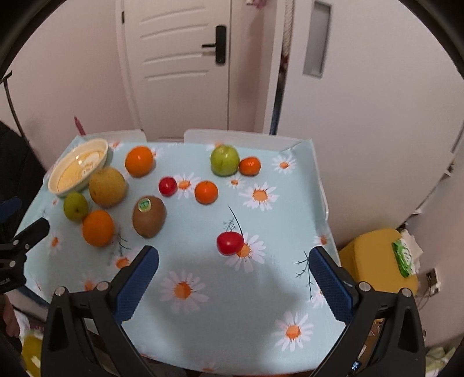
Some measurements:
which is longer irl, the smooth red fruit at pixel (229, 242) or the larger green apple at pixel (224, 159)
the larger green apple

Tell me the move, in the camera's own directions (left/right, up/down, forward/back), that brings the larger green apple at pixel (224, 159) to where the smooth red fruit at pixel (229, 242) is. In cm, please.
0.9 centimeters right, 12.0 centimeters down, 7.8 centimeters back

